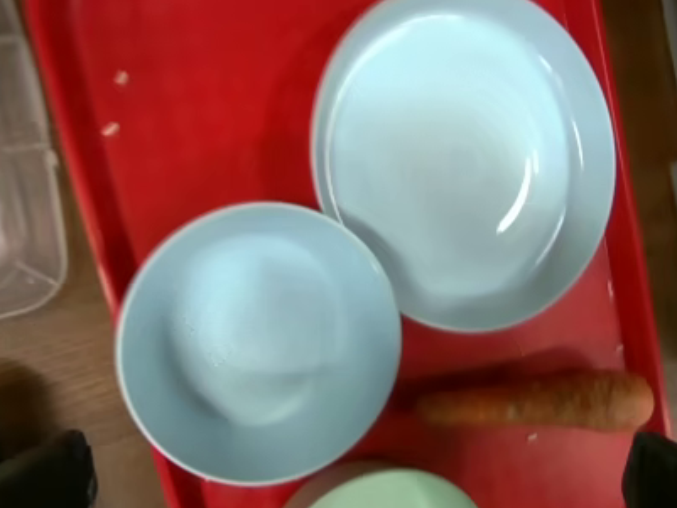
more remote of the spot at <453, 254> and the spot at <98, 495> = The spot at <453, 254>
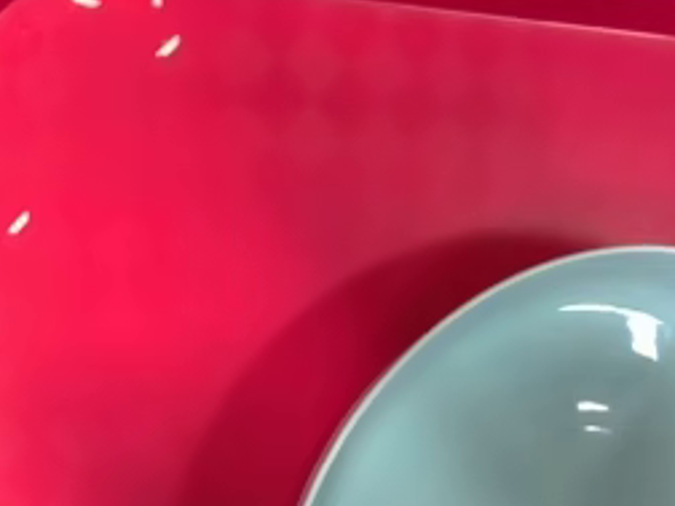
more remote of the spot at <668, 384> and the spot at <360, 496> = The spot at <668, 384>
